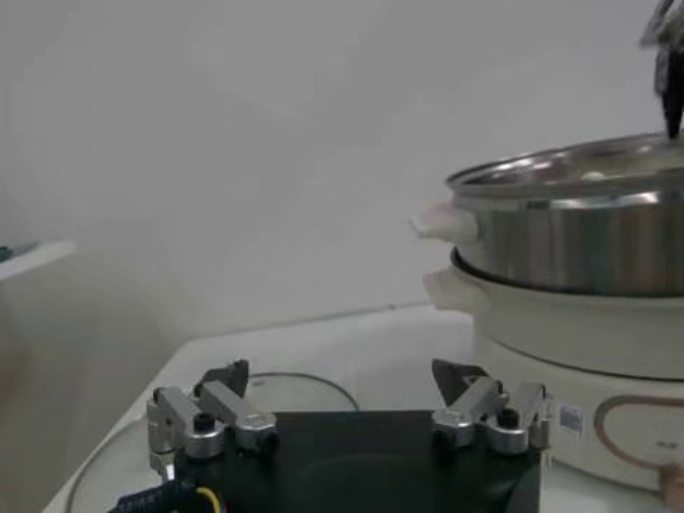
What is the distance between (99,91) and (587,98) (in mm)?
712

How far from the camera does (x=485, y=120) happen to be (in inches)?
26.68

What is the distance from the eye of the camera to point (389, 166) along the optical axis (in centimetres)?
69.6

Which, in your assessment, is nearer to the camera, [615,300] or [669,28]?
[615,300]

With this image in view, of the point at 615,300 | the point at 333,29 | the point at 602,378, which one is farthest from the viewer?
the point at 333,29

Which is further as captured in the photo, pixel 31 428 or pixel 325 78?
pixel 31 428

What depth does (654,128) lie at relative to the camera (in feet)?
2.191

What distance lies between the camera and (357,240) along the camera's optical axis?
726 mm

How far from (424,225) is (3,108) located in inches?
27.30

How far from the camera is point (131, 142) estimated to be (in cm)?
68.8

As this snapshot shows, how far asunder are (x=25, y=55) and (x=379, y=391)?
0.698m

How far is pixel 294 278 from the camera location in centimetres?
74.2

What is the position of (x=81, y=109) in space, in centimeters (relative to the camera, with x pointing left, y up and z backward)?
(39.8, 22.4, -67.5)

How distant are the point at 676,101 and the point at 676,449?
0.228 meters

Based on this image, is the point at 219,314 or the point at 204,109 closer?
the point at 204,109

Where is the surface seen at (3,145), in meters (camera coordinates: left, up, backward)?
(0.534, 0.175, -0.689)

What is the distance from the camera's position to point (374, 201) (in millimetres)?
710

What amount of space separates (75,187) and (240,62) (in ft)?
1.077

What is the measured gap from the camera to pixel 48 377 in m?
0.791

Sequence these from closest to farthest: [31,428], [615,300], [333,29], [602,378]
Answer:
[615,300] → [602,378] → [333,29] → [31,428]

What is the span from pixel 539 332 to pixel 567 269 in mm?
53

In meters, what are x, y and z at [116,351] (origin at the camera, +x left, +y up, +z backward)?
(0.396, -0.167, -0.777)

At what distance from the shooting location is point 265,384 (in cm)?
56.2
